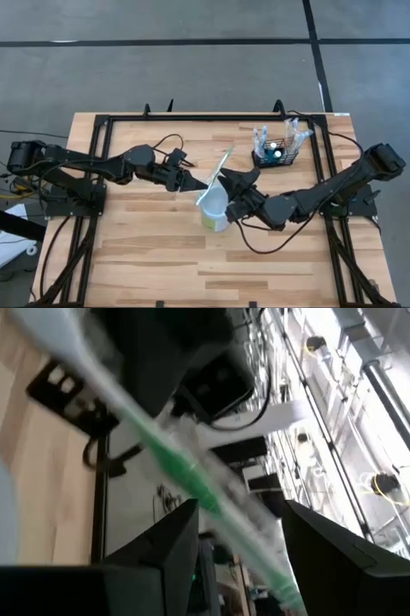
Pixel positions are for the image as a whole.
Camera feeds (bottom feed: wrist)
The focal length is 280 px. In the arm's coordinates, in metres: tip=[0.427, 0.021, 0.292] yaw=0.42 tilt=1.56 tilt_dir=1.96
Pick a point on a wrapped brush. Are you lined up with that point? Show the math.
Wrapped brush: pixel (198, 493)
Where the gripper would land if lowered vertically: (19, 564)
Offset right in the image: about -0.009 m (as if seen from straight overhead; perspective puts the point's pixel right of the landing spot)
Offset up in the image: about 0.007 m
Image right, in the arm's axes = (cos(yaw), sin(yaw)) = (cos(0.42), sin(0.42)) = (0.913, 0.408)
Image up, in the arm's axes = (-sin(yaw), cos(yaw)) = (-0.408, 0.913)
Move = offset right * image right + offset up * image up = -0.009 * (0.913, 0.408) + 0.007 * (-0.408, 0.913) = (-0.011, 0.003) m
Target = tip + move = (0.427, 0.021) + (-0.011, 0.003) = (0.416, 0.024) m
Length of the move = sqrt((-0.011)^2 + 0.003^2) = 0.011 m
Lined up (within 0.02 m)? 0.011 < 0.02, so yes
